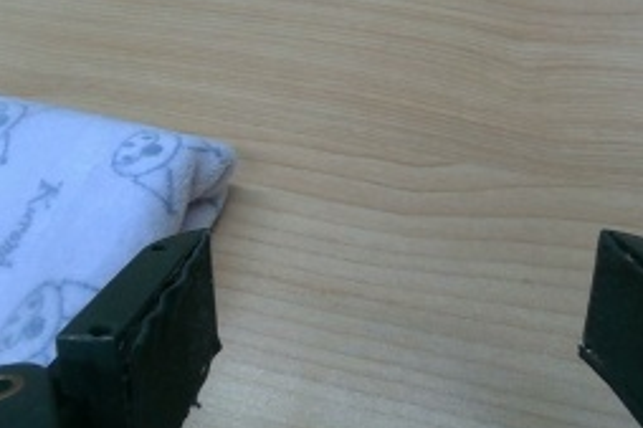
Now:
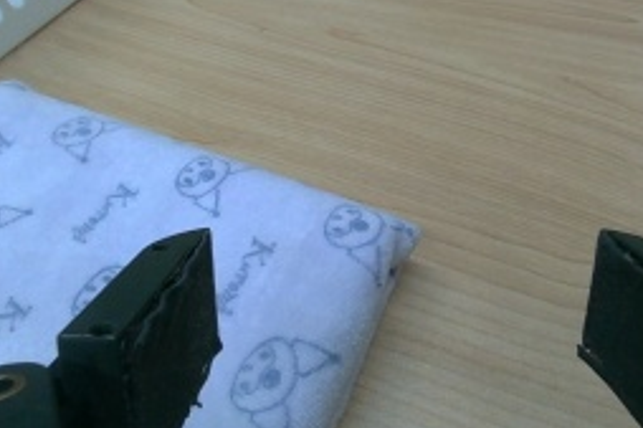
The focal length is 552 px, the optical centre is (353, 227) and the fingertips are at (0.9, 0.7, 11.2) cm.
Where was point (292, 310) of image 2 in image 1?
[67, 250]
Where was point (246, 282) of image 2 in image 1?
[30, 229]
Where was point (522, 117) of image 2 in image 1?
[372, 24]
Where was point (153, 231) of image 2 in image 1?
out of view
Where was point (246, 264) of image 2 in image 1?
[31, 210]
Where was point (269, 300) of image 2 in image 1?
[47, 243]
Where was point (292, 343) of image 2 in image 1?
[60, 285]
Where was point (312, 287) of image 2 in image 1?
[90, 222]
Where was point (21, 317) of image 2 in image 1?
out of view
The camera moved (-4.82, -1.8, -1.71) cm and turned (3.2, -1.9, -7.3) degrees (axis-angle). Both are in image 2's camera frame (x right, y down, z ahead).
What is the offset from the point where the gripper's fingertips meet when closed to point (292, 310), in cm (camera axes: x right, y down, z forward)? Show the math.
Match in image 1: (67, 250)
Lens distortion: small
Corrected for the turn = (67, 250) rotated by (-3.2, 1.9, 7.3) degrees = (87, 245)
Disparity in x = 87 - 292 = -205 px
Pixels from centre = 87 - 353 = -266 px
Depth = (focal length × move right - pixels from centre × move ahead) / disparity = (552 × (-4.82) - (-266) × (-1.71)) / (-205) = (-2660.64 - 454.86) / (-205) = -3115.5 / (-205) = 15.2 cm
Right of the camera = (x - centre x) × depth / focal length = (292 - 353) × 15.2 / 552 = -1.7 cm
Down from the camera = (y - centre y) × depth / focal length = (310 - 227) × 15.2 / 552 = 2.3 cm
Offset = (right, down, depth) - fingertips = (-1.7, 2.3, 15.2) - (0.9, 0.7, 11.2) = (-2.6, 1.6, 4.0) cm
Between the fingers? no
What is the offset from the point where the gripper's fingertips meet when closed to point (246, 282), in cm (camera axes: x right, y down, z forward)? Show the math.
Match in image 1: (30, 229)
Lens distortion: small
Corrected for the turn = (30, 229) rotated by (-3.2, 1.9, 7.3) degrees = (55, 220)
Disparity in x = 55 - 246 = -191 px
Pixels from centre = 55 - 353 = -298 px
Depth = (focal length × move right - pixels from centre × move ahead) / disparity = (552 × (-4.82) - (-298) × (-1.71)) / (-191) = (-2660.64 - 509.58) / (-191) = -3170.22 / (-191) = 16.6 cm
Right of the camera = (x - centre x) × depth / focal length = (246 - 353) × 16.6 / 552 = -3.2 cm
Down from the camera = (y - centre y) × depth / focal length = (282 - 227) × 16.6 / 552 = 1.7 cm
Offset = (right, down, depth) - fingertips = (-3.2, 1.7, 16.6) - (0.9, 0.7, 11.2) = (-4.1, 1.0, 5.4) cm
Between the fingers? no
